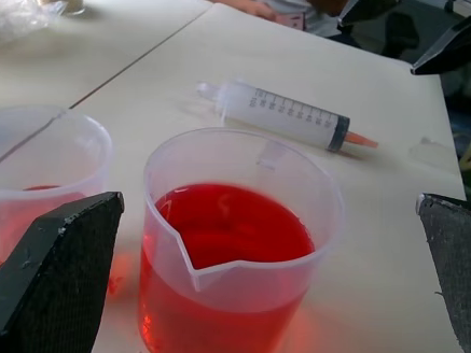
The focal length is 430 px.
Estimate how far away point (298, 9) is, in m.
1.02
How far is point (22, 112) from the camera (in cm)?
23.1
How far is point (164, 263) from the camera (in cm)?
17.5
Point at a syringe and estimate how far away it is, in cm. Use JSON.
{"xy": [286, 114], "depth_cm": 40.7}
